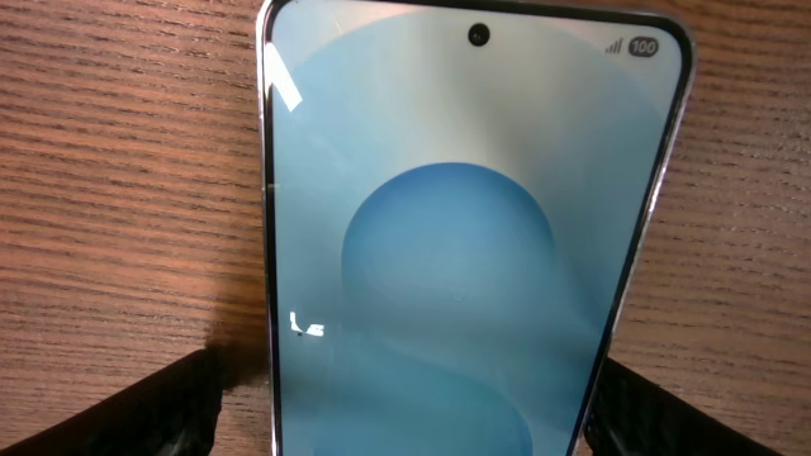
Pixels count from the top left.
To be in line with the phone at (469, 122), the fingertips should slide 1.2 cm to the right.
